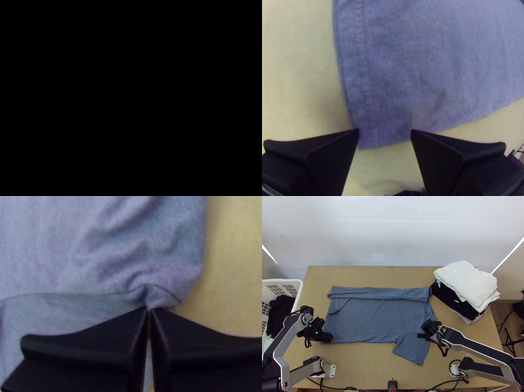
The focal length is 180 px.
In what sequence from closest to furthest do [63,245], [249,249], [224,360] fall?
1. [224,360]
2. [249,249]
3. [63,245]

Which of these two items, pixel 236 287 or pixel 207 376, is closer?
pixel 207 376

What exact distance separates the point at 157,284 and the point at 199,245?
3.7 centimetres

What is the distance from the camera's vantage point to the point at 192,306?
11.8cm

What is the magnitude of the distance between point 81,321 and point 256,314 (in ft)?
0.410

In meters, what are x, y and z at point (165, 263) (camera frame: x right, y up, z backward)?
(0.021, 0.019, -0.113)

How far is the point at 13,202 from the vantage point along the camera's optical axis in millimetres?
141

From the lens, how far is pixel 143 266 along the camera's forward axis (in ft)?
0.376

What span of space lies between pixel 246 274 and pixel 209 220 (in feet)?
0.158

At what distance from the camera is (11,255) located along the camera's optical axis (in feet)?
0.465

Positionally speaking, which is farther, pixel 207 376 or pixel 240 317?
pixel 240 317

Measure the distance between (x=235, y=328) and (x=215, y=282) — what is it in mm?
38

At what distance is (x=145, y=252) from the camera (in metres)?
0.114

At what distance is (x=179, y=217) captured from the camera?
107 millimetres

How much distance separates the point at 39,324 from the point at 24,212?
10.2cm

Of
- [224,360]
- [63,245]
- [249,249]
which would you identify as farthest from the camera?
[63,245]

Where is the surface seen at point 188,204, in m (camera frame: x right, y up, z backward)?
(0.037, 0.058, -0.105)

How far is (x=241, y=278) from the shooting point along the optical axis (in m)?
0.112

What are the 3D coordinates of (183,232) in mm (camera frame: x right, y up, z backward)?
(33, 39, -108)

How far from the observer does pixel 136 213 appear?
110mm

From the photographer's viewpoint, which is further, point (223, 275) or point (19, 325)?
point (19, 325)

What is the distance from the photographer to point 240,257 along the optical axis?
111mm

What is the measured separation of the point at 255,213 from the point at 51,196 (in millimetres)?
169
